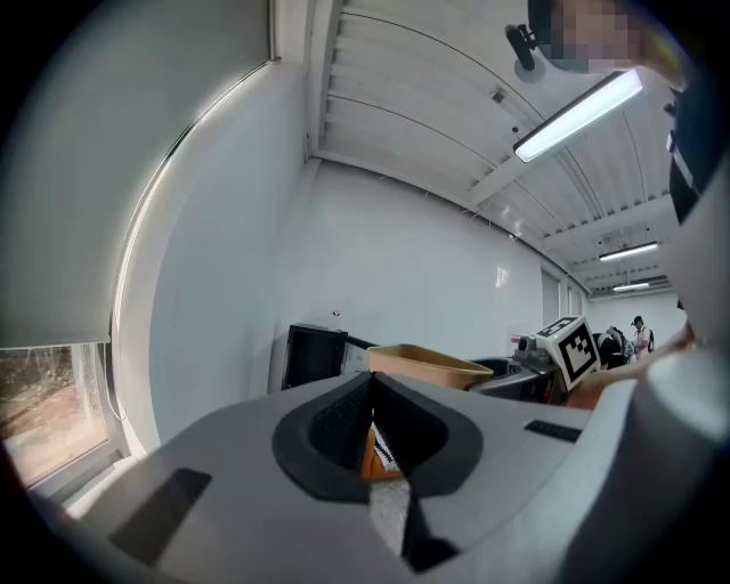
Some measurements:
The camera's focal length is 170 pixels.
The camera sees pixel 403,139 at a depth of 1.42 metres.
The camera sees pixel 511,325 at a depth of 2.04 metres.
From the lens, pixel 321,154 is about 1.53 metres away.
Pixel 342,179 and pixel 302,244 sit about 0.89 metres from each other.
